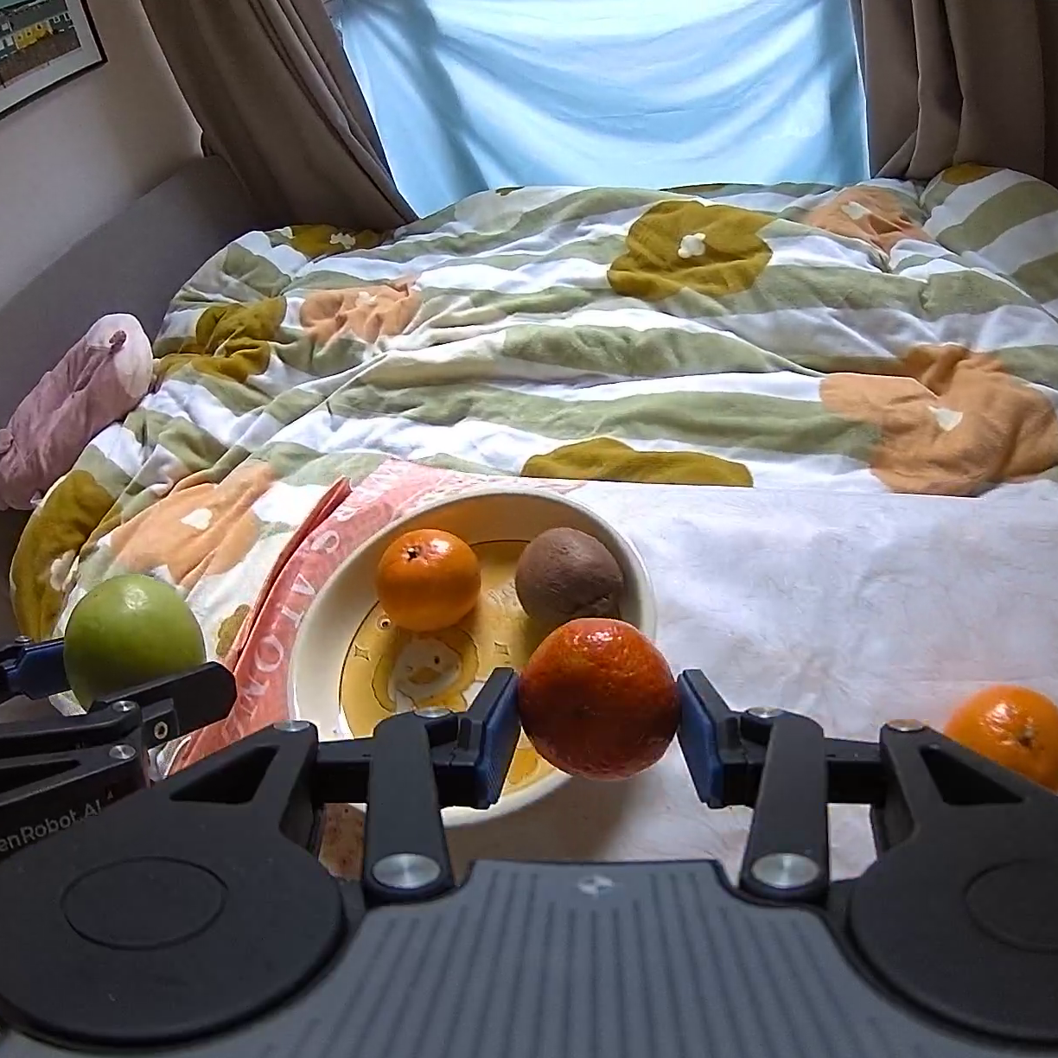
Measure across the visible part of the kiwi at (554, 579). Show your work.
Real span: about 5.3 cm
Edge pixels: (515, 588), (619, 565)
Apparent span = sqrt((619 - 515)^2 + (588 - 565)^2) = 107 px
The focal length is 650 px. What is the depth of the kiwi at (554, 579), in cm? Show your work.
Distance = focal length * real span / apparent span = 650 * 5.3 / 107 = 32.2 cm
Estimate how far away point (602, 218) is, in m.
1.018
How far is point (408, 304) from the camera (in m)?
0.998
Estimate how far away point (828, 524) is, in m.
0.350
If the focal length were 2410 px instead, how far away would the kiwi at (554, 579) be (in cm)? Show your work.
Distance = focal length * real span / apparent span = 2410 * 5.3 / 107 = 119.4 cm
